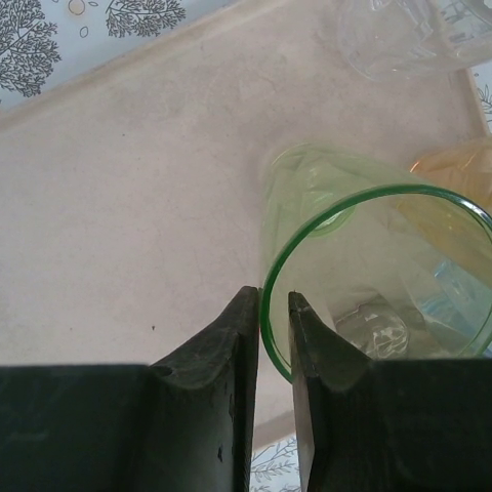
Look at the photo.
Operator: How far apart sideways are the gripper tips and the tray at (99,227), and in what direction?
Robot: 11.0 cm to the left
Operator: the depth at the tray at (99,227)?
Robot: 25.5 cm
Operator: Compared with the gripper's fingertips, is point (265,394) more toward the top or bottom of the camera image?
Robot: bottom
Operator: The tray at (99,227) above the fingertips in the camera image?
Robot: yes
